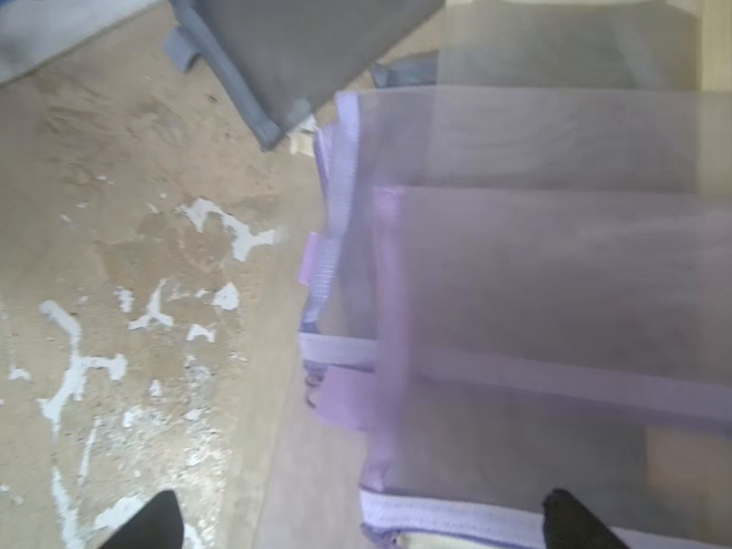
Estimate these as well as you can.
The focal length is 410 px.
From the camera's point of view, is the surface at (63, 320) more than 0.4 m away?
=> no
how far away is the surface at (496, 475) from the surface at (1, 477)
Measure in m. Just the number.
=> 0.273
Need depth of the surface at (417, 444) from the camera. Measure in m. Just the number.
=> 0.146
How much distance separates the camera from the surface at (496, 475) (m)? Just the number.
=> 0.142
